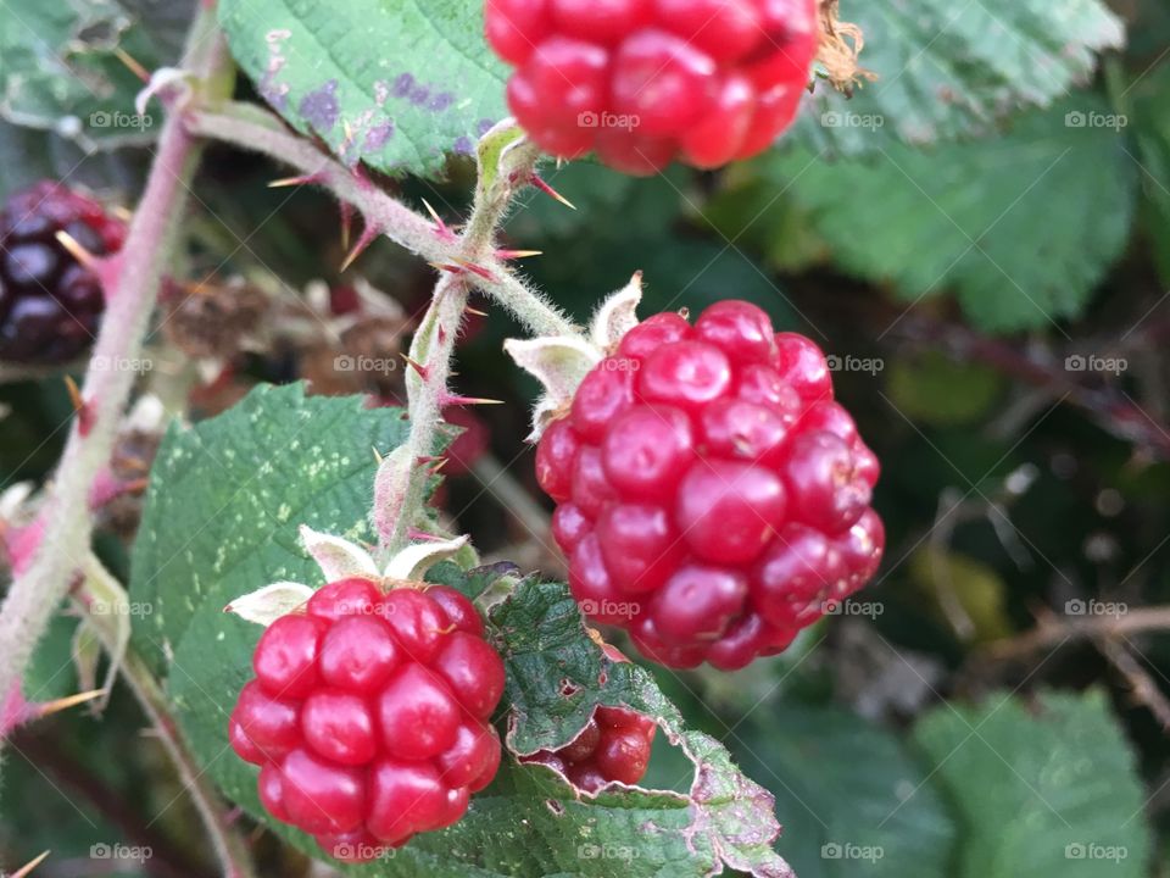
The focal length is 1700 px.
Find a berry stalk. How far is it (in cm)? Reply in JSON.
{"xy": [443, 334], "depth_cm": 10.0}
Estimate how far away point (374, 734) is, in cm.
9.4
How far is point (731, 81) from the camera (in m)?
0.084
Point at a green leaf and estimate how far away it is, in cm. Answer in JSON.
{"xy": [981, 215], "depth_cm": 16.7}
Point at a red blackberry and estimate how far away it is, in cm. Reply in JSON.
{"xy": [712, 488], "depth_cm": 8.7}
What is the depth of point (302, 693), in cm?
9.4
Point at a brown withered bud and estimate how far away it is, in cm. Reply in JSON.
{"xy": [215, 318], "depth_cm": 13.8}
